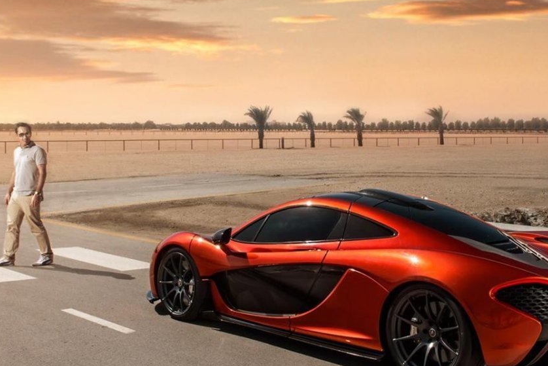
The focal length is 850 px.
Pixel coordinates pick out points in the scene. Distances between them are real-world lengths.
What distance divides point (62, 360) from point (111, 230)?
31.1 ft

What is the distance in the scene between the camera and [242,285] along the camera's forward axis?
297 inches

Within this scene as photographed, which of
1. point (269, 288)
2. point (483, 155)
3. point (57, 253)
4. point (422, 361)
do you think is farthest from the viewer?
point (483, 155)

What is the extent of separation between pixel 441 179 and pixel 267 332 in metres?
25.2

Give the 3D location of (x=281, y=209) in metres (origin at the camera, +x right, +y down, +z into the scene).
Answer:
(0.07, 0.23, 7.44)

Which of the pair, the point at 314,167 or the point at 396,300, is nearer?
the point at 396,300

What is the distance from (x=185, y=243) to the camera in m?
8.20

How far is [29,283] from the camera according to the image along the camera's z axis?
10768 mm

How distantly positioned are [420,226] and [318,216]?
1061mm

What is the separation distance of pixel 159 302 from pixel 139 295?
1.18 metres

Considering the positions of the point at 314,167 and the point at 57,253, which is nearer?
the point at 57,253

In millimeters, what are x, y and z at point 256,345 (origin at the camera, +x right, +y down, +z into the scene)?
(-143, 1408, 7510)

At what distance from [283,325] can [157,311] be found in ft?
6.94

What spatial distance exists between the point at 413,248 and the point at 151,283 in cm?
336

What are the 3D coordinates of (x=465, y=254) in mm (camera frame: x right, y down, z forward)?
(1329, 495, 5875)

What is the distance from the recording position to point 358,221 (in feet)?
21.8

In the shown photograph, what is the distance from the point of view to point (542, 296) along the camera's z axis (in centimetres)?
558

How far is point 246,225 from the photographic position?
25.2 feet

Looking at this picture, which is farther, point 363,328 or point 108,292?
point 108,292

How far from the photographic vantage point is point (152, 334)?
7.97 meters

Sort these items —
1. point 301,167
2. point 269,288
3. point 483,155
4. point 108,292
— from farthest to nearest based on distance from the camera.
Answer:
point 483,155
point 301,167
point 108,292
point 269,288

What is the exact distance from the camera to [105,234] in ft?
52.2

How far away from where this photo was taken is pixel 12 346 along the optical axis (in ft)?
24.9
